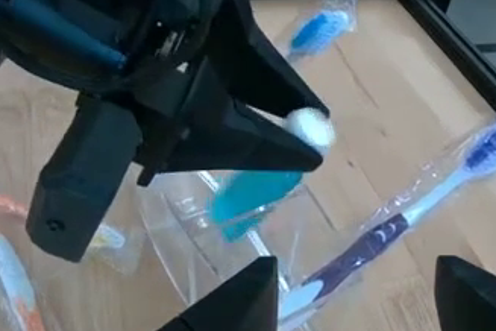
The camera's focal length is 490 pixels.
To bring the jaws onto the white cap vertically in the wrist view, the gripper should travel 0.4 cm up.
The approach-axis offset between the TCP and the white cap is 13.2 cm.
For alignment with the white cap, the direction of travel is left.
